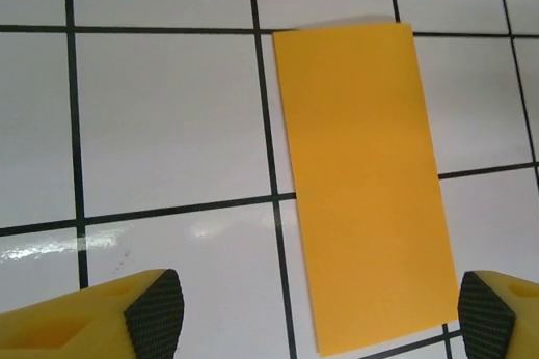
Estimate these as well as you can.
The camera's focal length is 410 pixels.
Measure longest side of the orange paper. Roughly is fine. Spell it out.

Twenty centimetres.

